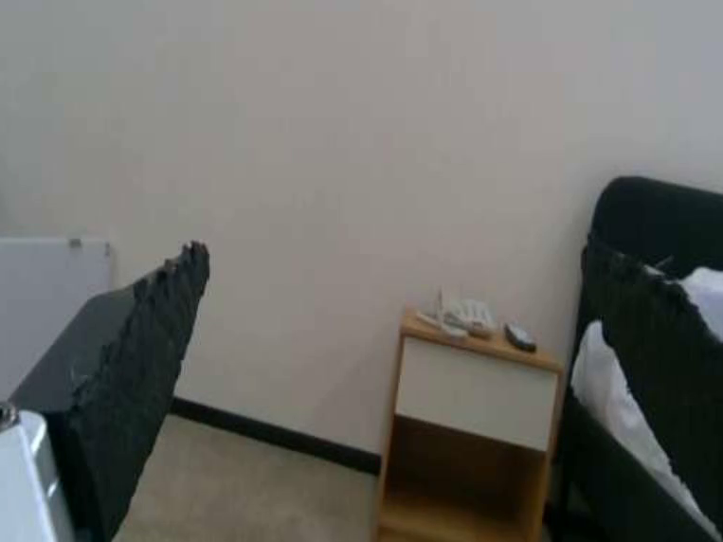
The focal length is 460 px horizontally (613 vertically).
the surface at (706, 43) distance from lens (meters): 1.3
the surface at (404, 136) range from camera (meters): 1.4
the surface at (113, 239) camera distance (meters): 1.6
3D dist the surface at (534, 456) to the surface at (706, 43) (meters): 1.0
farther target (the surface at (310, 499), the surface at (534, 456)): surface at (310, 499)
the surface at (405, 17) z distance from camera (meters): 1.4
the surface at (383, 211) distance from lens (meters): 1.4
